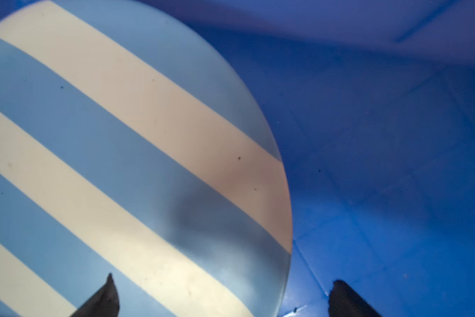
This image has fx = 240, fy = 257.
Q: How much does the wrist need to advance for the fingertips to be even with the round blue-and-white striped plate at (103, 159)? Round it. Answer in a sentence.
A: It's 5 cm.
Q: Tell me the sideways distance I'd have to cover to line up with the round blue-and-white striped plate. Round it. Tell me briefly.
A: Should be 6 cm left.
